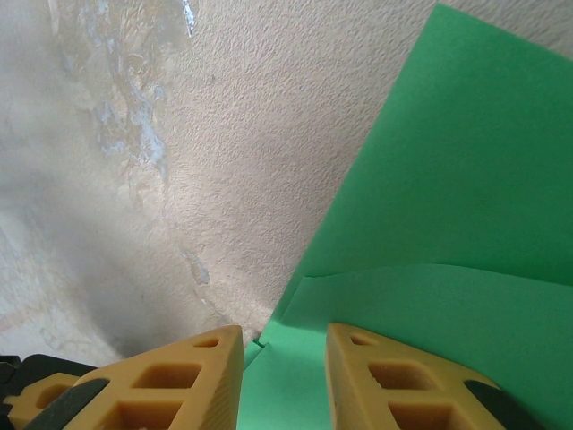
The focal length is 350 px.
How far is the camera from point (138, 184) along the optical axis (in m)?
0.127

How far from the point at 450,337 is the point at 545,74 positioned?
4.8cm

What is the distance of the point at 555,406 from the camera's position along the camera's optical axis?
58 millimetres

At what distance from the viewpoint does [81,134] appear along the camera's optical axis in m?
0.140

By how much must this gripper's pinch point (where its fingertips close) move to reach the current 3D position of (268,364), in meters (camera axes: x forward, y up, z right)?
(0.016, -0.013, -0.006)

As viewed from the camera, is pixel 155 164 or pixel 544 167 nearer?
pixel 544 167

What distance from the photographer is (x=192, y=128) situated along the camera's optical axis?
99mm

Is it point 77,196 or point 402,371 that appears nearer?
point 402,371

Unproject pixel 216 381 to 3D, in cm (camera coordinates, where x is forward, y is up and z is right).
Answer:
(6.4, -3.1, -1.2)

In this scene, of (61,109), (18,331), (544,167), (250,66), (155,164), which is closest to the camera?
(544,167)

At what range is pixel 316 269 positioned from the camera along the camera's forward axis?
8.6 centimetres

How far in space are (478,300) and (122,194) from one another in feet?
0.406

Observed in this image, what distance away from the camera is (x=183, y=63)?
0.093 m

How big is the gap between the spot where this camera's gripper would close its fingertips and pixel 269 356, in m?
0.018

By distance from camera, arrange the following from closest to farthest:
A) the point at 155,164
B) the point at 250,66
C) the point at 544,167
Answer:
the point at 544,167, the point at 250,66, the point at 155,164

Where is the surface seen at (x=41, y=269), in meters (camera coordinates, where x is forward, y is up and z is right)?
(0.234, -0.038, -0.162)

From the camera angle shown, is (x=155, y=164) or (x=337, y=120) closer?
(x=337, y=120)

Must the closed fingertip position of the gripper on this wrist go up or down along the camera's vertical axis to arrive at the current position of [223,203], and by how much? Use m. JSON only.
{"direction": "up", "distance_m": 0.036}

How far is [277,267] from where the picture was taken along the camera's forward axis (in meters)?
0.097

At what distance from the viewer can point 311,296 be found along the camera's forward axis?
3.51 inches

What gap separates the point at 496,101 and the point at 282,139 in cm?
4.4

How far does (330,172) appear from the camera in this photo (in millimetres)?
77

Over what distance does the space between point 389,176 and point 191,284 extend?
0.283 ft

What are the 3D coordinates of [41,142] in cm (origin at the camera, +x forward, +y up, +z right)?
(16.6, 3.3, -11.5)

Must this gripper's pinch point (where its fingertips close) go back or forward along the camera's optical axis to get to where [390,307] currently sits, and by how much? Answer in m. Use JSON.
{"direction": "back", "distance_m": 0.018}

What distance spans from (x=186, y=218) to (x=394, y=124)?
0.246 ft
